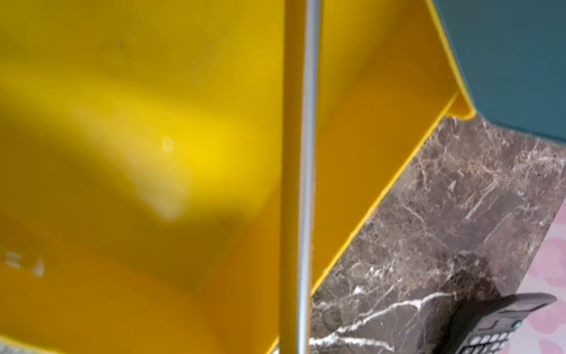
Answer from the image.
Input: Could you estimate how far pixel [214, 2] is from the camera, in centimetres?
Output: About 14.9 centimetres
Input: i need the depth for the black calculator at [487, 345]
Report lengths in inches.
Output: About 14.5 inches
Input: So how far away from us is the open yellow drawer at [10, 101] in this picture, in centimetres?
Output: About 12.6 centimetres
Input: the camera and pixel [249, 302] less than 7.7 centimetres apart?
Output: No
